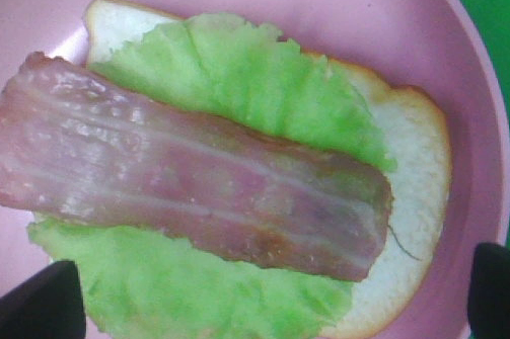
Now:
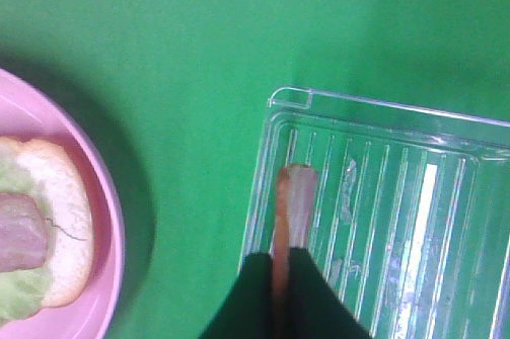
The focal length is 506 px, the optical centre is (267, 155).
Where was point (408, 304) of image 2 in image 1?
out of view
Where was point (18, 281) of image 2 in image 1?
[304, 290]
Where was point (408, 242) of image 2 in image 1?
out of view
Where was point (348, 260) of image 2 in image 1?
out of view
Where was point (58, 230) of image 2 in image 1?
[389, 232]
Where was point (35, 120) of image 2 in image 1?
[410, 60]
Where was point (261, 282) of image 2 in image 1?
on the gripper
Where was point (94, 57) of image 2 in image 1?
out of view
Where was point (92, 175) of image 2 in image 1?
[464, 170]
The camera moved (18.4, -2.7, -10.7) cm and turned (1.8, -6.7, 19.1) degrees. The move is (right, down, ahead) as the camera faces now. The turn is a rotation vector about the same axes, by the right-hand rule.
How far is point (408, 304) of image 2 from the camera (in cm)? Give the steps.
In image 1: out of view, so can't triangulate
Estimated depth ≈ 30.2 cm
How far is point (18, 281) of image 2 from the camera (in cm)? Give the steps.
In image 1: (304, 290)
Lens distortion: small
With the camera's turn undone = (304, 290) rotated by (-1.8, 6.7, -19.1) degrees = (410, 280)
Parallax in x = 410 - 18 = 392 px
Pixels from centre = 410 - 267 = 143 px
Depth = (focal length * move right - pixels from centre * move ahead) / parallax = (506 * 18.4 - 143 * (-10.7)) / 392 = (9310.4 - (-1530.1)) / 392 = 10840.5 / 392 = 27.7 cm
